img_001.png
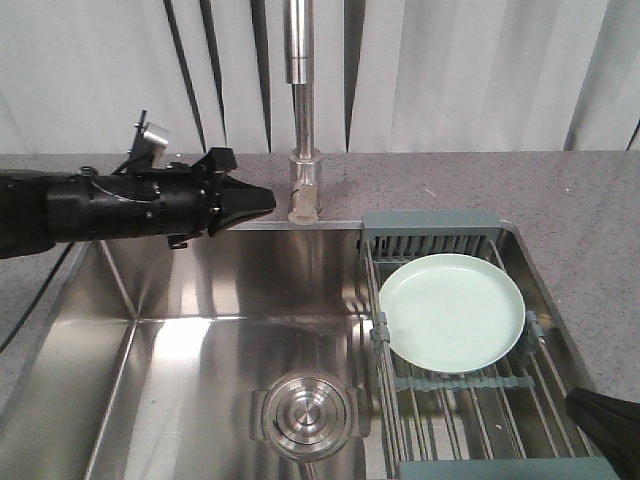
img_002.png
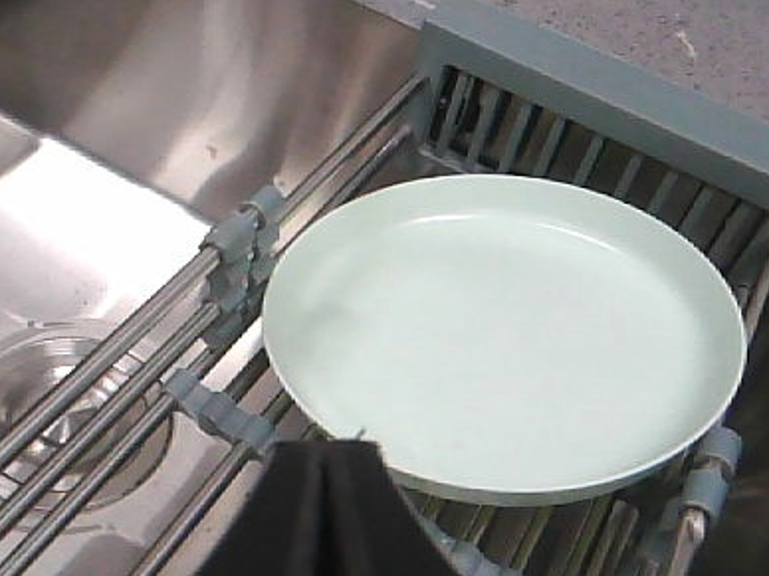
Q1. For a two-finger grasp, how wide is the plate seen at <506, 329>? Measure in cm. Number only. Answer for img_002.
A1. 16.6

